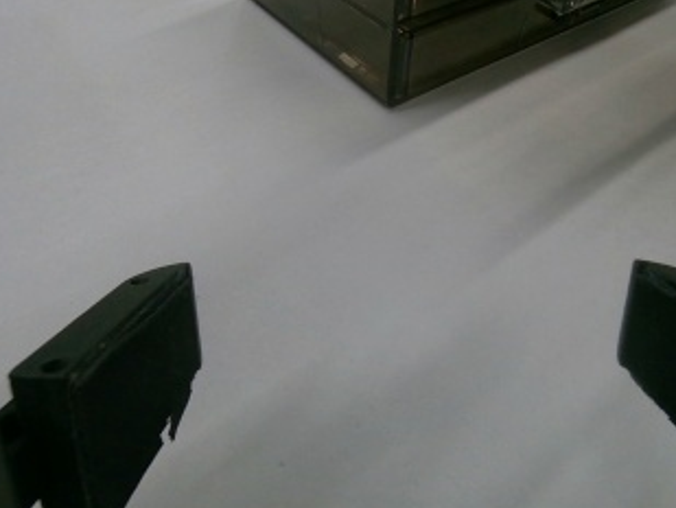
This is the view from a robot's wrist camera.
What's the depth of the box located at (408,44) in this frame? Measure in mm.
188 mm, roughly.

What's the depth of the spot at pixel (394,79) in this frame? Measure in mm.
200 mm, roughly.

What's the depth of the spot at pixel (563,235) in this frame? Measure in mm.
166 mm, roughly.

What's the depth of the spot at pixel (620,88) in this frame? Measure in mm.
221 mm, roughly.

